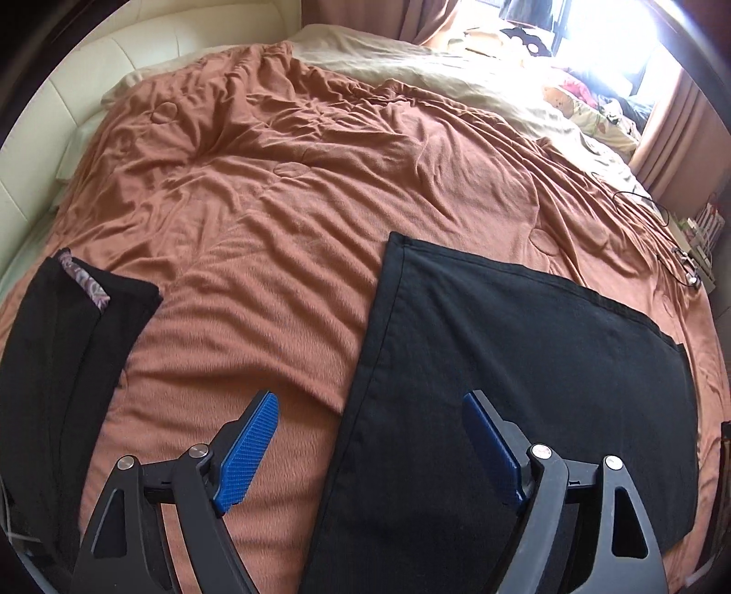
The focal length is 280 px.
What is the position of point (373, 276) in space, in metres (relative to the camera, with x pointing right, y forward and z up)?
(0.005, 0.266, 0.039)

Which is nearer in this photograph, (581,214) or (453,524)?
(453,524)

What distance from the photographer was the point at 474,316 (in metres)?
0.245

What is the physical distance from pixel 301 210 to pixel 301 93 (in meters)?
0.422

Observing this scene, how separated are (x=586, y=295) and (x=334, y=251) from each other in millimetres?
313

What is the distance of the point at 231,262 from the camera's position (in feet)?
0.853

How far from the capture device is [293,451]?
0.583 feet

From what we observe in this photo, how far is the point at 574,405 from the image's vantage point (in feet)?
0.665

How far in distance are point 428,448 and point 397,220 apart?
251 mm

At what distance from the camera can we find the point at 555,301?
268 mm

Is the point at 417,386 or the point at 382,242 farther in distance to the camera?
the point at 382,242

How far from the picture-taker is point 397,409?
0.194 meters

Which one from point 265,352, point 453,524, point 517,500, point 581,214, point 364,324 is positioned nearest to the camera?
point 517,500

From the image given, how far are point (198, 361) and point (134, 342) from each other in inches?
3.31

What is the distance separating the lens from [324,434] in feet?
0.613

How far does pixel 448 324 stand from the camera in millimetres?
238

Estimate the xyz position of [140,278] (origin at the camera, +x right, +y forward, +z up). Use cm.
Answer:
(-25.6, 23.9, 4.4)

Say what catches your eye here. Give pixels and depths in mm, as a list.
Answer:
- black garment [526, 366]: 222 mm
- brown blanket [274, 206]: 314 mm
